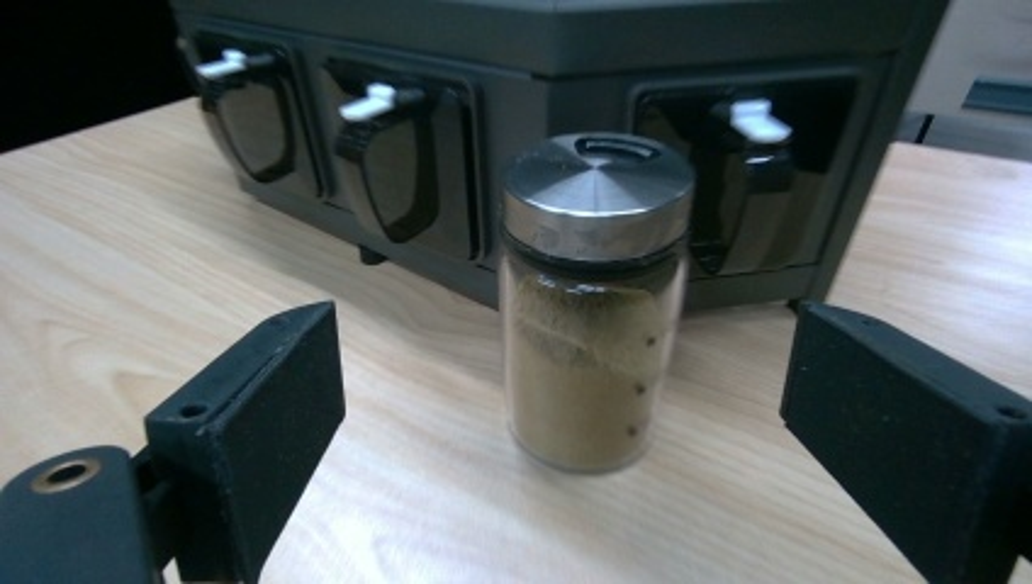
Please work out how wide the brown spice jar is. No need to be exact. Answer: 2 in.
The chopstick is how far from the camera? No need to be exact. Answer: Chopstick not found.
